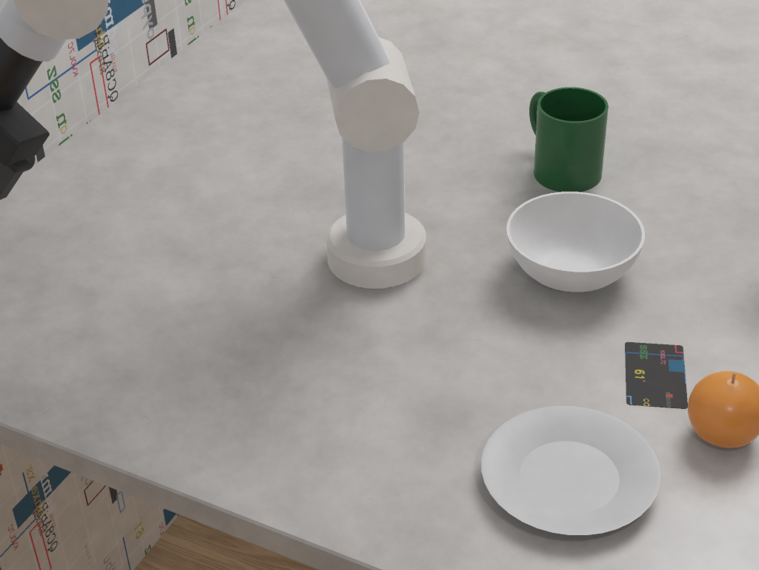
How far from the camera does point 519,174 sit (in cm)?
146.7

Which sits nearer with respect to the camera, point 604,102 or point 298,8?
point 298,8

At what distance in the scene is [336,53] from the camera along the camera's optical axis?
45.88 inches

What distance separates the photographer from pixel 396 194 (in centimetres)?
127.3

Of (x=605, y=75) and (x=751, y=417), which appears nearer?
(x=751, y=417)

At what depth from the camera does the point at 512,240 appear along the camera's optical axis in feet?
4.298

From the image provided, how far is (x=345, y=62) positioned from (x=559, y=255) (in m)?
0.321

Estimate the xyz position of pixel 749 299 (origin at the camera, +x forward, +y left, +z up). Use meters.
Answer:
(1.284, -0.362, -0.014)

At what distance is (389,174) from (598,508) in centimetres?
38.0

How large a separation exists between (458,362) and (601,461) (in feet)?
0.578

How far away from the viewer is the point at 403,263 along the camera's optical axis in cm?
129.7

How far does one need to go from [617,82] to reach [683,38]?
14.9 cm

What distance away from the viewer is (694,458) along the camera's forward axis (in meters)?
1.118

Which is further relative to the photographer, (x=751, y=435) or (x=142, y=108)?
(x=142, y=108)

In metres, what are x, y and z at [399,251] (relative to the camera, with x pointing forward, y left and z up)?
(1.302, -0.019, 0.033)

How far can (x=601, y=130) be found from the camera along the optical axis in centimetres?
140.4

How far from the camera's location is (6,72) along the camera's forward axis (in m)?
1.137
